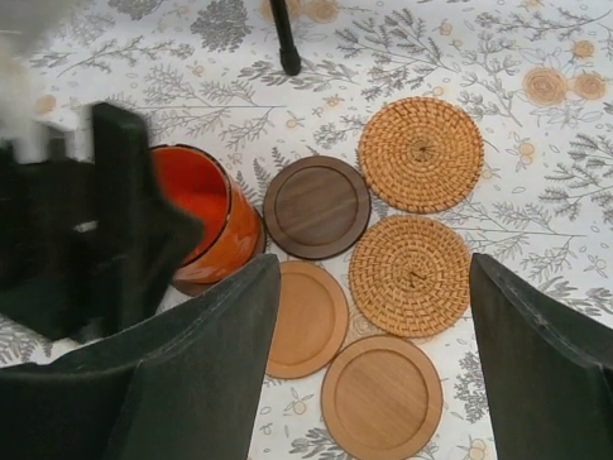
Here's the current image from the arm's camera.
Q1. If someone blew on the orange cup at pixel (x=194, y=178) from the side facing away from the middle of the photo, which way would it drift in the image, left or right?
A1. Right.

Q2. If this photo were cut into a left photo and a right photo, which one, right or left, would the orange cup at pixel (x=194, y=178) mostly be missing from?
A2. Right.

